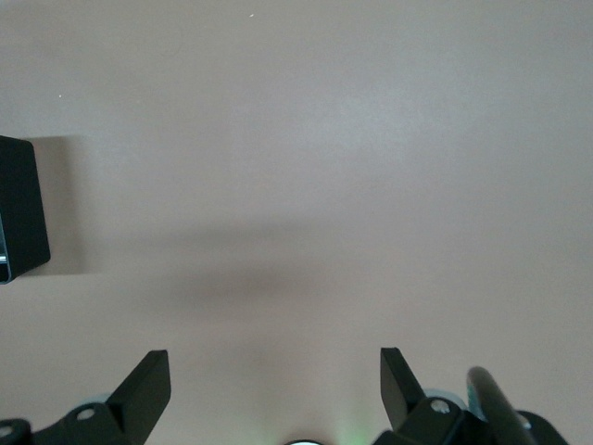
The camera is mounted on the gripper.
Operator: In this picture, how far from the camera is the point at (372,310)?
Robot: Approx. 66.2 cm
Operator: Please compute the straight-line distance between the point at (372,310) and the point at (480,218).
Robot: Approx. 25.1 cm
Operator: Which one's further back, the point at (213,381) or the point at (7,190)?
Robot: The point at (213,381)
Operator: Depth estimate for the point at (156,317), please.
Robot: Approx. 68.5 cm
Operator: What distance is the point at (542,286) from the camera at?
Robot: Approx. 64.0 cm
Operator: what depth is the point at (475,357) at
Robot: Approx. 66.7 cm
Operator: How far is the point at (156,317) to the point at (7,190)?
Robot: Approx. 32.3 cm
